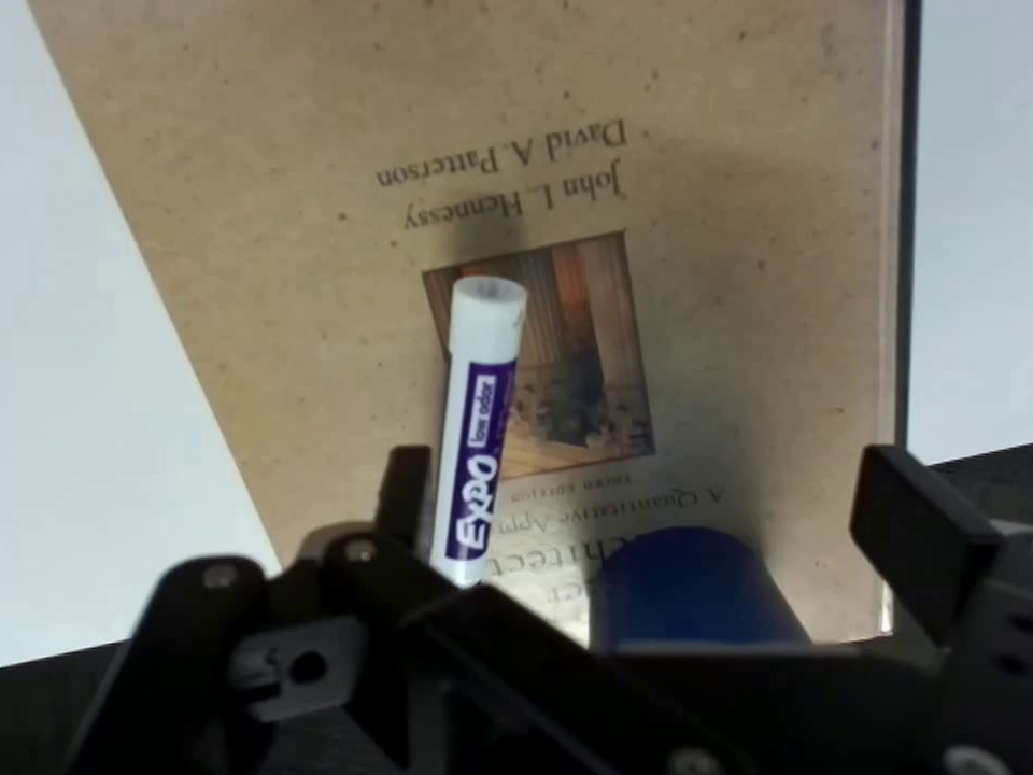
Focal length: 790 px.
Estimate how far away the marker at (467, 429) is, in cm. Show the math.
Physical span ≈ 1.6 cm
Opposite edges: (444, 427), (505, 433)
Apparent span = √((505 − 444)² + (433 − 427)²) = 61 px
Distance from the camera = focal length × physical span / apparent span = 790 × 1.6 / 61 = 20.7 cm
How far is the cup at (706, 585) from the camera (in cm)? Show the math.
Physical span ≈ 5.3 cm
Opposite edges: (593, 589), (775, 584)
Apparent span = √((775 − 593)² + (589 − 584)²) = 182 px
Distance from the camera = focal length × physical span / apparent span = 790 × 5.3 / 182 = 23.0 cm
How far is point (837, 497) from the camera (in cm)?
23.6
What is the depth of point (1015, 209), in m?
0.29
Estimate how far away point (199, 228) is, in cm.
19.7
